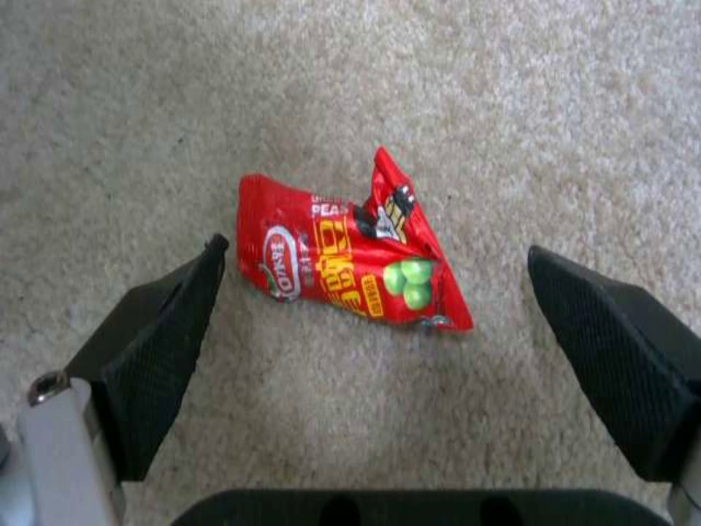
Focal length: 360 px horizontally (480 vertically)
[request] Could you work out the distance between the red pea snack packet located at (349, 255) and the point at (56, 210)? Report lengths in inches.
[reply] 4.4in
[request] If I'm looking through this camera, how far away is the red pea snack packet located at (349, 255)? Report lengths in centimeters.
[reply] 11.3cm
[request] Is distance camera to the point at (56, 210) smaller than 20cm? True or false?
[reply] true
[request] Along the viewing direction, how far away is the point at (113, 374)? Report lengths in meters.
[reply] 0.070m
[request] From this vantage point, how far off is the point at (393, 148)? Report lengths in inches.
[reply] 5.8in
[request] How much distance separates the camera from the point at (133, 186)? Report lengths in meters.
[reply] 0.136m
